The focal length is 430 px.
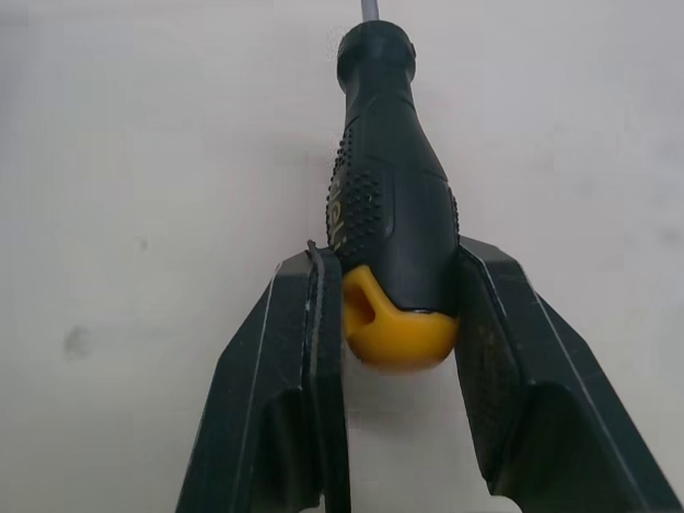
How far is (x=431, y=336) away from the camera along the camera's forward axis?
7.4 centimetres

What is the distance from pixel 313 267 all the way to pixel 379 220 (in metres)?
0.01

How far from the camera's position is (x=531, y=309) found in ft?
0.21

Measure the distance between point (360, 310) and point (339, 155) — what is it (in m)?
0.04

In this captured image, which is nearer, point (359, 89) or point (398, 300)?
point (398, 300)

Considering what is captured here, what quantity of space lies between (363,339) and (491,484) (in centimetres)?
3.0

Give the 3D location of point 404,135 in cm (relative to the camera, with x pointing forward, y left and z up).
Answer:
(9.1, -1.3, 2.6)

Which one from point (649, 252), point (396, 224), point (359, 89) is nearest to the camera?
point (396, 224)

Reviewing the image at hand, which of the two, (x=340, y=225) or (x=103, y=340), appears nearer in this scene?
(x=340, y=225)

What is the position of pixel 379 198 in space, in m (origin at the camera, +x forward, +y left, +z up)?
(0.081, -0.007, 0.011)

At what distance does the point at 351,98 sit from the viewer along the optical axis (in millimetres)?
102

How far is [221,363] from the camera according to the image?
61mm

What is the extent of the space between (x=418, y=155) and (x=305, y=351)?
4.8 centimetres

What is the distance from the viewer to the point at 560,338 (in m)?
0.06

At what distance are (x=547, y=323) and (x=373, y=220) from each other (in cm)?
3.4

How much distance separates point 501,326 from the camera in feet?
0.21

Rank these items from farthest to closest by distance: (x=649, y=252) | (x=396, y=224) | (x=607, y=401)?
(x=649, y=252), (x=396, y=224), (x=607, y=401)

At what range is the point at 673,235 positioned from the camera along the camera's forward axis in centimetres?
13.7

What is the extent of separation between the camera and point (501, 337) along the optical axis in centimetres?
6.2

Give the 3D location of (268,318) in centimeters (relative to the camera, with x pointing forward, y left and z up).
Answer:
(6.6, 1.1, -1.0)

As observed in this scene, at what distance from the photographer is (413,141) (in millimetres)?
90

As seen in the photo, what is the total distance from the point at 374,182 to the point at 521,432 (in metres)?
0.05

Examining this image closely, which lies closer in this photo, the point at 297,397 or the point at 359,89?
the point at 297,397
